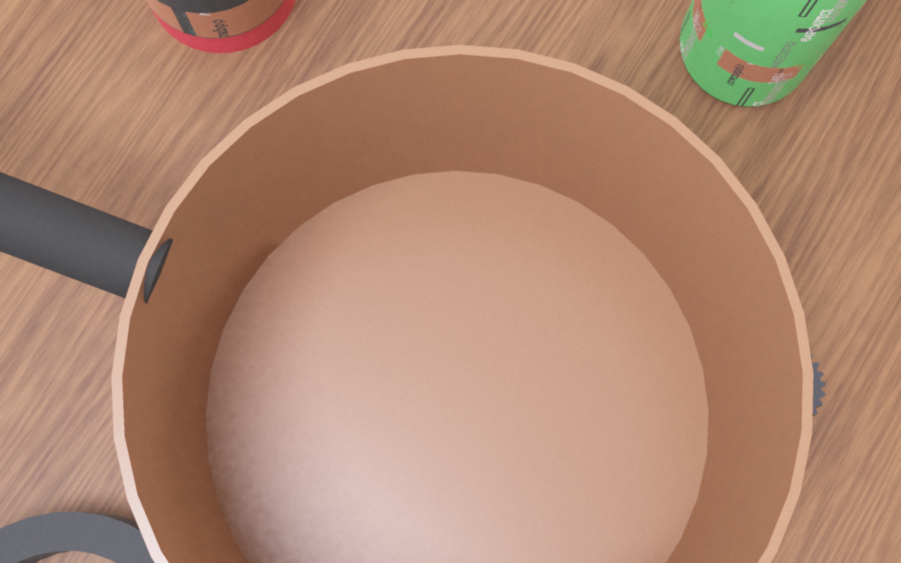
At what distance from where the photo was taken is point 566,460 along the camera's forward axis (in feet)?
1.488

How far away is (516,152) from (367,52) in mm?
84

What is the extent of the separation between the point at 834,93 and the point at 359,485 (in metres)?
0.243

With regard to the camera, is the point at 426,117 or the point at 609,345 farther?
the point at 609,345

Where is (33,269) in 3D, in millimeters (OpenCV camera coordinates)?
(-161, -4, 470)

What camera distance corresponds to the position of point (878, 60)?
0.491m

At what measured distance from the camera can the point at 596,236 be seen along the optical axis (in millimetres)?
471

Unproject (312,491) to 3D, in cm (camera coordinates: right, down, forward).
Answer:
(-5.1, 7.7, 45.0)

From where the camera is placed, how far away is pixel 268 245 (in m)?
0.459

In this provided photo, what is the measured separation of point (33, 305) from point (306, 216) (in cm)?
11.0

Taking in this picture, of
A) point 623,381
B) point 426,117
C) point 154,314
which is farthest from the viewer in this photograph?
point 623,381

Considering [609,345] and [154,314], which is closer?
[154,314]

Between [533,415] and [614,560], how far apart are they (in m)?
0.060

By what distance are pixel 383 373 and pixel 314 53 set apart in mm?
133

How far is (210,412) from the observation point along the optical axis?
0.456m

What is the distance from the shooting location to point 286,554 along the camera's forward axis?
44.6 centimetres

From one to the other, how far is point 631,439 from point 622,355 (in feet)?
0.104

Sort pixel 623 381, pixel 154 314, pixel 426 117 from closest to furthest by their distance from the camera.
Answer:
pixel 154 314
pixel 426 117
pixel 623 381

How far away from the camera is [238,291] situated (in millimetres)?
461

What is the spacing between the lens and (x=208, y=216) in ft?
1.262

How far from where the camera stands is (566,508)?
0.450 m

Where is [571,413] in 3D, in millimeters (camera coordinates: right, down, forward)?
(45, 49, 457)

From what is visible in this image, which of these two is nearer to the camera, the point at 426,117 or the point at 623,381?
the point at 426,117
